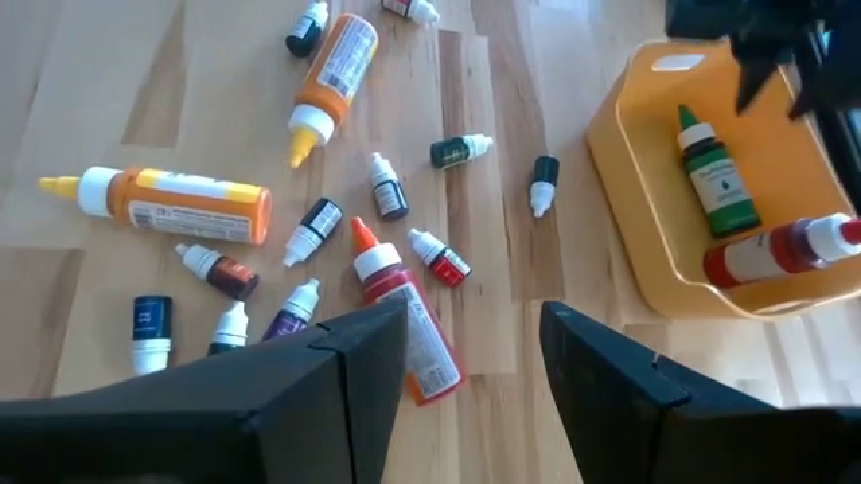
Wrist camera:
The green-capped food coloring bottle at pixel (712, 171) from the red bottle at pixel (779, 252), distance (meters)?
Looks like 0.089 m.
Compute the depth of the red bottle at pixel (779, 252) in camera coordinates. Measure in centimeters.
Depth: 30.4 cm.
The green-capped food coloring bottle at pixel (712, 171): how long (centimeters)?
Maybe 12.0 cm.
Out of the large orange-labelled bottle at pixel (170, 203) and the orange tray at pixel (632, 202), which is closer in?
The large orange-labelled bottle is closer.
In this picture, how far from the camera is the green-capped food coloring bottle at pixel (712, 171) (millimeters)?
362 mm.
